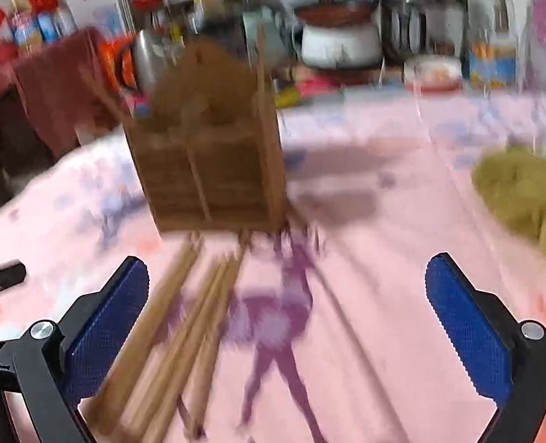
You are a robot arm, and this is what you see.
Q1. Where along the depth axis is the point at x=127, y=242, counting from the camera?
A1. About 0.369 meters.

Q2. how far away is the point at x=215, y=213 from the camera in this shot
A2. About 0.344 meters.

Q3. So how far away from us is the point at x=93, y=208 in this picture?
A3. About 0.442 meters.

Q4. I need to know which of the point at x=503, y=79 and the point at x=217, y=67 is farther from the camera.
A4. The point at x=503, y=79.

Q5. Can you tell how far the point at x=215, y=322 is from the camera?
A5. About 0.261 meters.

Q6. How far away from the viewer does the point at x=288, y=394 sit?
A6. About 0.202 meters.

